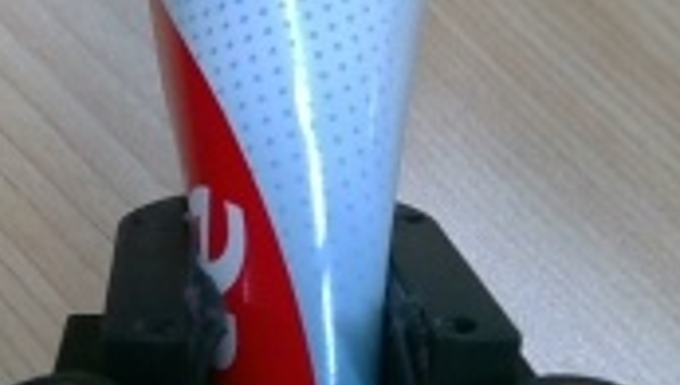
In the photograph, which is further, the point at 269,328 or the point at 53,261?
the point at 53,261

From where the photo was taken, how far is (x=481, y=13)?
0.695 ft

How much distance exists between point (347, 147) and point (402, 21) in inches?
0.56

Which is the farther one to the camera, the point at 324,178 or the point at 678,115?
the point at 678,115

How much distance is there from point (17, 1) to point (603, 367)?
160 mm

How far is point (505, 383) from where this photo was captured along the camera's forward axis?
3.08 inches

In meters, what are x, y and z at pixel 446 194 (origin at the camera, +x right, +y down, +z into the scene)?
(0.023, 0.001, 0.200)

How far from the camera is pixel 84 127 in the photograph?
0.197 m

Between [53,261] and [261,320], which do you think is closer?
[261,320]

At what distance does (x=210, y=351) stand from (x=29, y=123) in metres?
0.132

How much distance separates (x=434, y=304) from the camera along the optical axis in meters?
0.082

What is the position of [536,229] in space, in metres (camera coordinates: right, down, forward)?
(0.042, 0.008, 0.199)

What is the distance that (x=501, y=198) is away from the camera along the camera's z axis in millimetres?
200

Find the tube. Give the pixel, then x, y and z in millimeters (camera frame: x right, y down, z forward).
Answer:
(288,139), at (-5, -5, 85)

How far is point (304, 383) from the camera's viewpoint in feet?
0.273

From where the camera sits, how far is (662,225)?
0.201 metres

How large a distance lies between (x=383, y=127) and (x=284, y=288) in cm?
1.9

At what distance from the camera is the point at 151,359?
2.90 inches
